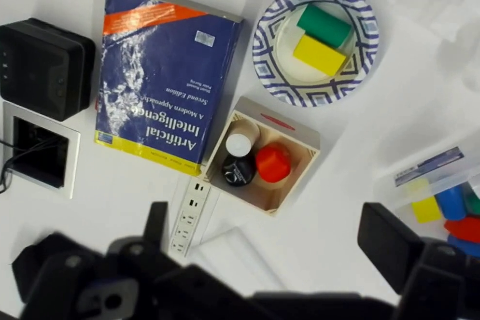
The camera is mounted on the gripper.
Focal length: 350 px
> Give me the depth of the green block seen at column 325, row 25.
About 44 centimeters.
> Can u tell how long the yellow block seen at column 319, row 54 is
About 6 centimeters.
> How far off is the green block seen at column 325, row 25 from the yellow block seen at column 319, row 54?
About 3 centimeters.
